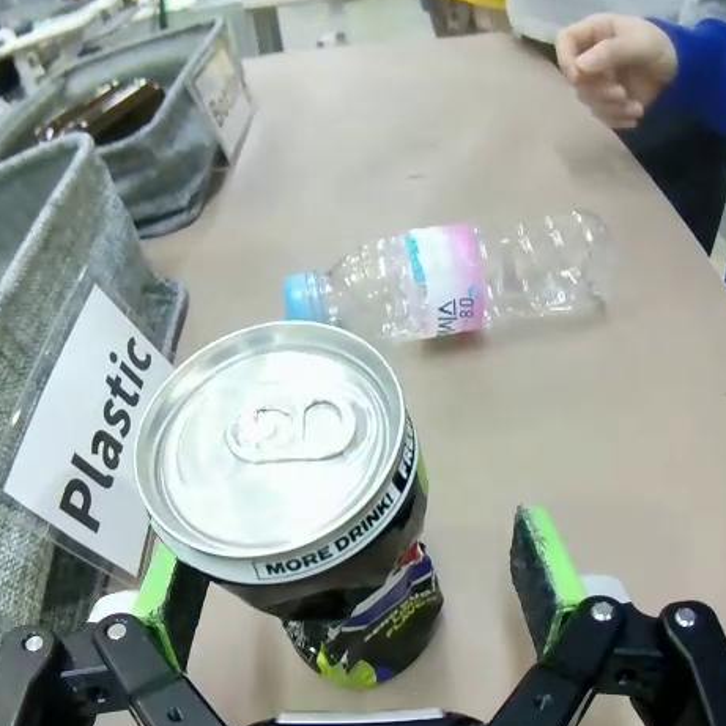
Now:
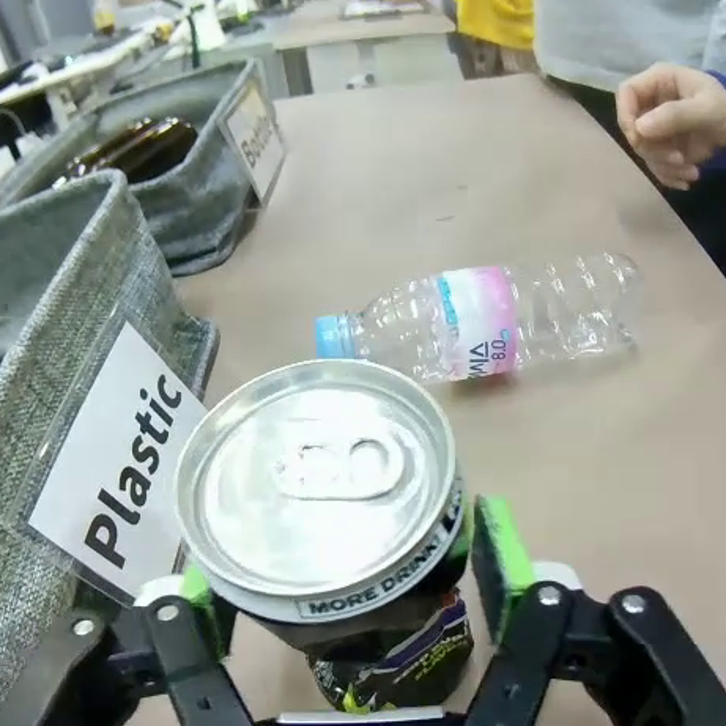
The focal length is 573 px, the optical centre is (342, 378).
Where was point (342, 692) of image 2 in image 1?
[315, 651]
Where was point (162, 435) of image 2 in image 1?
[133, 398]
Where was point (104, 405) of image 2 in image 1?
[74, 370]
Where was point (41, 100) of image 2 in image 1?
[9, 64]
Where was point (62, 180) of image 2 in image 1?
[30, 145]
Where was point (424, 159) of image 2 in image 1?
[394, 118]
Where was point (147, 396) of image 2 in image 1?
[117, 359]
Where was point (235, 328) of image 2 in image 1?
[204, 288]
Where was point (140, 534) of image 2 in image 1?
[114, 497]
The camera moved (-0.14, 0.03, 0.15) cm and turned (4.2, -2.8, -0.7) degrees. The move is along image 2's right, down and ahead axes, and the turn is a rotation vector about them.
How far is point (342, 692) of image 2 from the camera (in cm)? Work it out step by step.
In image 1: (315, 651)
Lens distortion: too large to triangulate
Depth ≈ 15.9 cm
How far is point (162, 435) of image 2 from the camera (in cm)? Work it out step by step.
In image 1: (133, 398)
Lens distortion: too large to triangulate
Depth ≈ 24.8 cm
